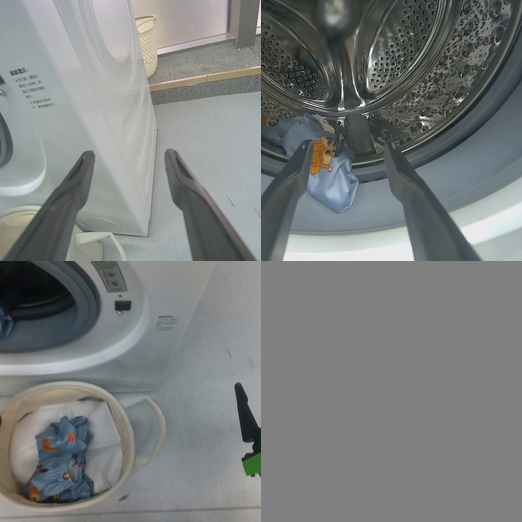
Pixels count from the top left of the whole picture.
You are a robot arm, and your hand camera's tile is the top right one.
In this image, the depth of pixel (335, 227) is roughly 196 millimetres.
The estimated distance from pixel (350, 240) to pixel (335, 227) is 26 millimetres.
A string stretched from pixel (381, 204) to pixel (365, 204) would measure 22 millimetres.
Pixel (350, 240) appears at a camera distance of 205 millimetres.
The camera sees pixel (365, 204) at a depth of 221 millimetres.
